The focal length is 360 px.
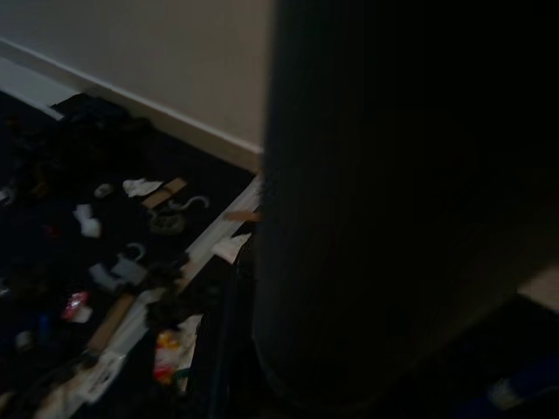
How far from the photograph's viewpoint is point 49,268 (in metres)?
0.814

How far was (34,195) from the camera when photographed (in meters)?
0.933

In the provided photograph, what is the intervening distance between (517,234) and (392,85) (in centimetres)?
2.5

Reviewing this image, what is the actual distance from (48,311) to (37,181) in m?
0.378

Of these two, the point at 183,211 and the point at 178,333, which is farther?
the point at 183,211

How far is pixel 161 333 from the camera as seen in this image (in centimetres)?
70.7

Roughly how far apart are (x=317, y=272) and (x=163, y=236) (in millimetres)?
905

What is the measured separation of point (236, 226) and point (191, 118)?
0.379 m

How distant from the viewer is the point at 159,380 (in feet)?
2.193

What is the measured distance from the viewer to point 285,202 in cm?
5.1

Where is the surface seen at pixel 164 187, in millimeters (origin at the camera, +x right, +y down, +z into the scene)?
(-336, -63, 997)

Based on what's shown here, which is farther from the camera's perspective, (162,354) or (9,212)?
(9,212)

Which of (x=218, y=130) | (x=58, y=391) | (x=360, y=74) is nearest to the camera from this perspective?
(x=360, y=74)

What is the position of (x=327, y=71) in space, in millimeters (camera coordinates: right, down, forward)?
(5, -16, 41)

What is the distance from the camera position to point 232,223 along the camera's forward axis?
0.936m

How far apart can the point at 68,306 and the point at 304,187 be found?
895 mm

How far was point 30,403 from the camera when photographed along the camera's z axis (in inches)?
25.58

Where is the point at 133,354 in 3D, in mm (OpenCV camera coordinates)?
(-310, 300, 721)

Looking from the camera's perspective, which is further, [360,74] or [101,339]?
[101,339]

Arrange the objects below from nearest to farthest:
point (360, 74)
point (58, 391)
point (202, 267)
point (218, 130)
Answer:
point (360, 74) → point (58, 391) → point (202, 267) → point (218, 130)

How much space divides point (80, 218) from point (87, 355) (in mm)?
359

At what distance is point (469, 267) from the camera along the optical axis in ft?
0.156

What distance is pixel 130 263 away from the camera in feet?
2.743
